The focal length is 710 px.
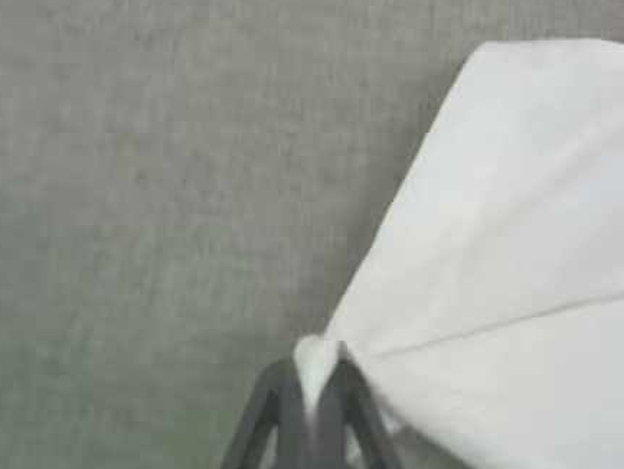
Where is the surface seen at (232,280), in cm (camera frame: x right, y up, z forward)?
(-1.7, -1.0, 14.8)

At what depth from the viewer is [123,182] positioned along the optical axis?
0.499 feet

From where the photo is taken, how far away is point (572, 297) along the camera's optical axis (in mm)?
159

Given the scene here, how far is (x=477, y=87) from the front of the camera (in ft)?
0.555

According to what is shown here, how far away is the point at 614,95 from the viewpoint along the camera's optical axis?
181mm

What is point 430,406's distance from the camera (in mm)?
134

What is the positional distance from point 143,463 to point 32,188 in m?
0.061

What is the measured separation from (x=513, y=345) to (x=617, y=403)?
27 millimetres

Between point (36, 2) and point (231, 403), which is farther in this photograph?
point (36, 2)

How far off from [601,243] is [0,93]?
13.8cm

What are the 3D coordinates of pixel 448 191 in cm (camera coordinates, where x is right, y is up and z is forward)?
(2.9, 0.9, 15.4)

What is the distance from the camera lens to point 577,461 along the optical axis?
142mm

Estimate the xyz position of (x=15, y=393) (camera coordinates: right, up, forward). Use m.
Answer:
(-0.056, -0.030, 0.131)

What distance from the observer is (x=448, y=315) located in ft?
0.478

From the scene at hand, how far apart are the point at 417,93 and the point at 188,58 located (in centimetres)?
5.6

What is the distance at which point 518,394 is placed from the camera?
5.67 inches

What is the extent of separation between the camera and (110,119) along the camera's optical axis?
0.158m

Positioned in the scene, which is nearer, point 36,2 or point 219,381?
point 219,381

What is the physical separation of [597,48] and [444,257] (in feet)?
0.262
